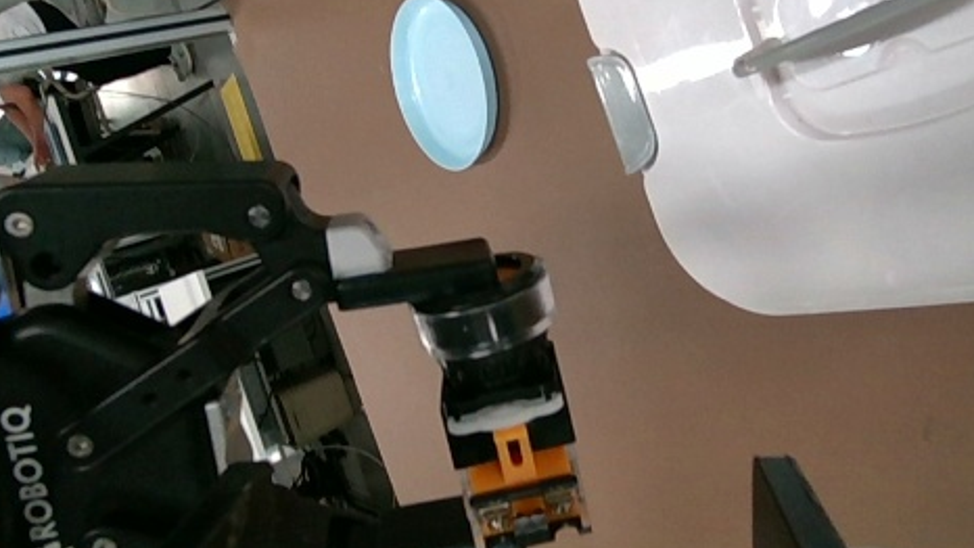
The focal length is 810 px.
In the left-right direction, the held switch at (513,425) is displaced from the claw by 4 mm to the left.
